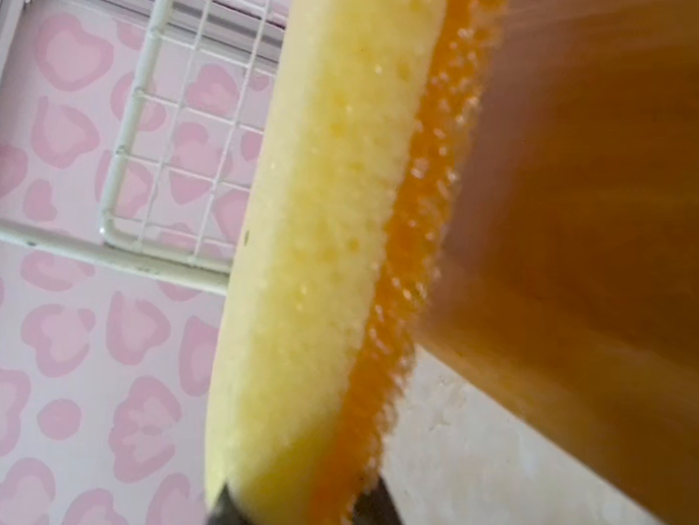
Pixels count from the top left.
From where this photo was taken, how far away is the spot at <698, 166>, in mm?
97 millimetres.

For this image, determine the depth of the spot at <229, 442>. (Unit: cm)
8.5 centimetres from the camera.

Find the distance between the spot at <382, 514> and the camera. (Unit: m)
Looks like 0.089 metres.

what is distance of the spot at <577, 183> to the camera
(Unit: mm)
Depth: 117 millimetres.

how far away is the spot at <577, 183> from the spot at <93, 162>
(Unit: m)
I get 0.584 metres.

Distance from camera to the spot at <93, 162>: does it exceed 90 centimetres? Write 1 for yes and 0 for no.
0

